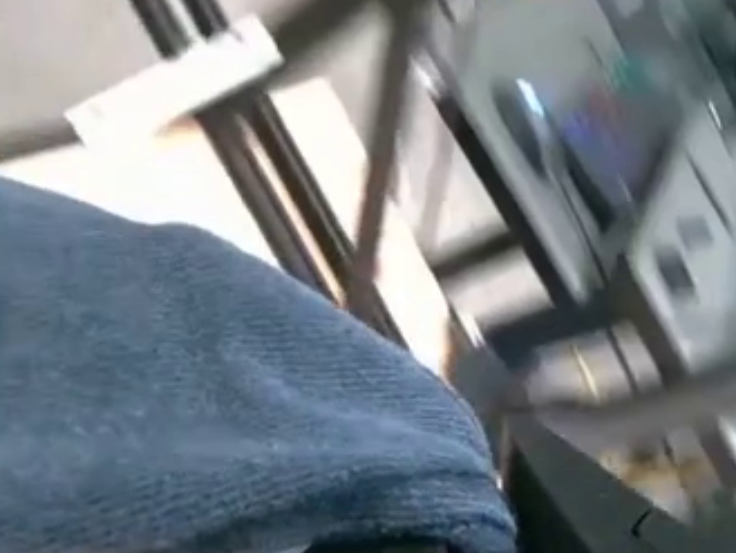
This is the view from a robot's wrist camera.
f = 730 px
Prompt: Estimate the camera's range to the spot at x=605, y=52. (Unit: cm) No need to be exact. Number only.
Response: 123

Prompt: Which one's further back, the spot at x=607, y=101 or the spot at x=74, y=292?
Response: spot at x=607, y=101

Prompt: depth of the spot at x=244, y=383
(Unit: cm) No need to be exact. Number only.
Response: 9

